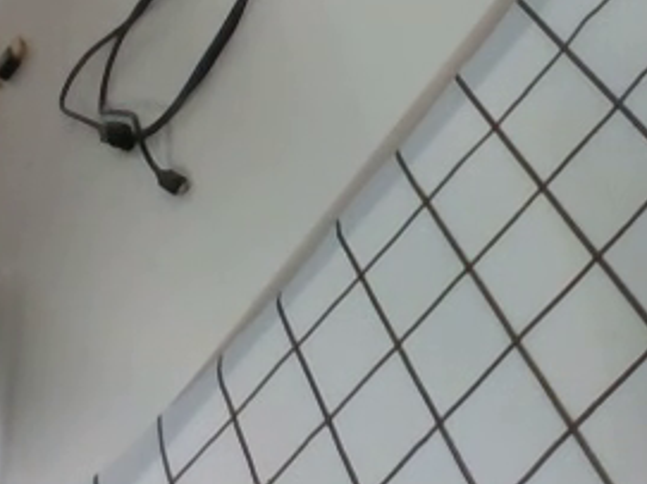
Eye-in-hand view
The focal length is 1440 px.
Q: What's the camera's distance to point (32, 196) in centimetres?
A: 89.2 cm
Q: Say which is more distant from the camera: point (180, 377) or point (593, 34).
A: Point (180, 377)
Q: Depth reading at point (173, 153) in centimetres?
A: 77.5 cm
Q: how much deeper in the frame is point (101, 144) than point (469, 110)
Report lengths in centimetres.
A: 27.2 cm
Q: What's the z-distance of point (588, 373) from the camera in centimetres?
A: 45.4 cm
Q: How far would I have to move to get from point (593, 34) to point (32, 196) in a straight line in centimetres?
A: 45.0 cm
